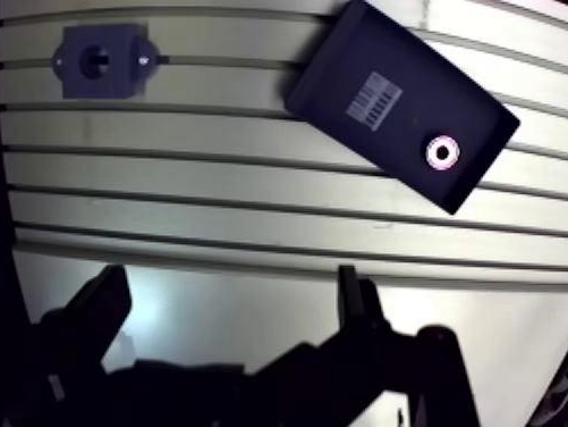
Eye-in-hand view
What's the range from the camera to the surface at [450, 215]?
(A) 97.6cm
(B) 428.8cm
(C) 46.6cm
(D) 204.6cm
=> C
Roughly how far is the surface at [291, 184] from the surface at [161, 56] in the actual scene?
(A) 19.3cm
(B) 8.9cm
(C) 41.9cm
=> A
I need the actual distance from the surface at [18, 186] to the surface at [533, 110], not the on-screen one.
(A) 61.4cm
(B) 35.4cm
(C) 20.4cm
(D) 11.8cm
=> A
